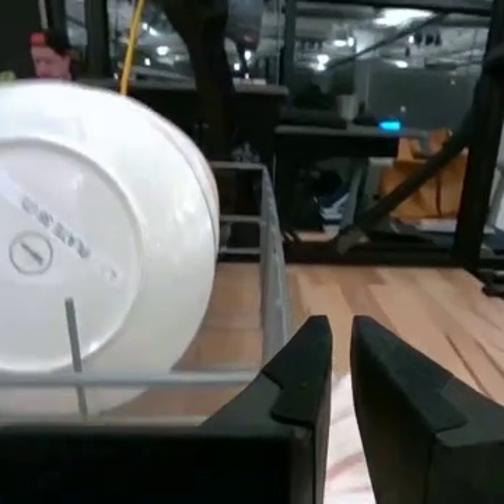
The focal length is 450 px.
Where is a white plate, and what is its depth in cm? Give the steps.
Pixel: (42, 161)
Opposite edges: (39, 81), (39, 373)
Size in the image = 373 - 81 = 292 px
True size: about 18.3 cm
Distance from the camera = focal length * true size / size in the image = 450 * 18.3 / 292 = 28.2 cm
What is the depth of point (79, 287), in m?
0.27
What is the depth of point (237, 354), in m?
0.44
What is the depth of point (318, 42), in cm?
264.4
